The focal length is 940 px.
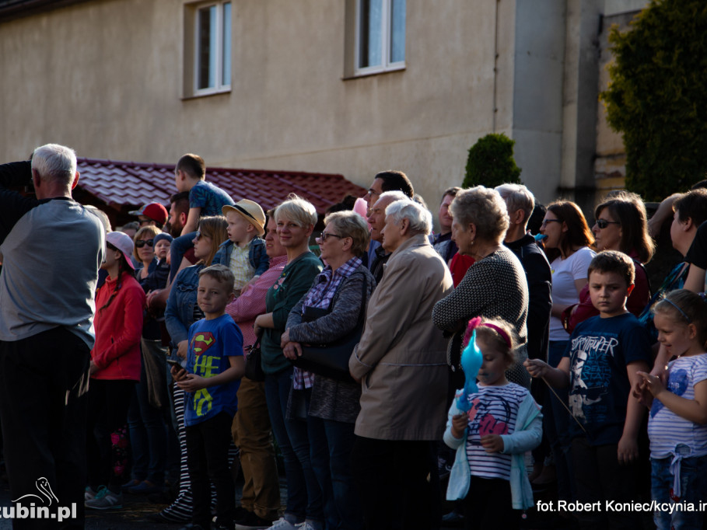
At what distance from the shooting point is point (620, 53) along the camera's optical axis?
36.3ft

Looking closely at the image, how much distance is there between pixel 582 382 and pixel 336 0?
1086 centimetres

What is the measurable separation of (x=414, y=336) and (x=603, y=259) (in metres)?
1.11

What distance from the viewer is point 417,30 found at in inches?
530

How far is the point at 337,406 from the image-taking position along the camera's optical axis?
5.39 meters

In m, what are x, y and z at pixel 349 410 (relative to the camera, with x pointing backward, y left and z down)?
(-5.37, 0.02, 0.83)

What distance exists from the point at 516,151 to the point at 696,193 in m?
6.92

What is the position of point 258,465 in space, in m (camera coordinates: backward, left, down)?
(-6.27, 0.63, 1.34)

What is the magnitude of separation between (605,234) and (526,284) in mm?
1222

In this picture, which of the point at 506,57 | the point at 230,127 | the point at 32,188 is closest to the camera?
the point at 32,188

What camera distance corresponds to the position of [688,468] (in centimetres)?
463

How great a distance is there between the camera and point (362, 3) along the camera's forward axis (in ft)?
48.2

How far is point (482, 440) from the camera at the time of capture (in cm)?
439

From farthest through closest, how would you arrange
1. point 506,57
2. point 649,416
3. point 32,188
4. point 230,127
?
point 230,127, point 506,57, point 32,188, point 649,416

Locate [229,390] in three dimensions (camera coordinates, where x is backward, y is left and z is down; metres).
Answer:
(-6.08, 0.80, 0.81)

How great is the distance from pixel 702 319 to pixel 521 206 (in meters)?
1.47

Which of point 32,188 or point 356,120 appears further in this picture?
point 356,120

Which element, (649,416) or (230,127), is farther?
(230,127)

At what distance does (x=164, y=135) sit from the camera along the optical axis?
17412mm

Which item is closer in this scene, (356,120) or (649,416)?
(649,416)

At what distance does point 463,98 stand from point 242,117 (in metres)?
4.79

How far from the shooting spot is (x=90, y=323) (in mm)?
5139

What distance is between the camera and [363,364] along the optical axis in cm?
506
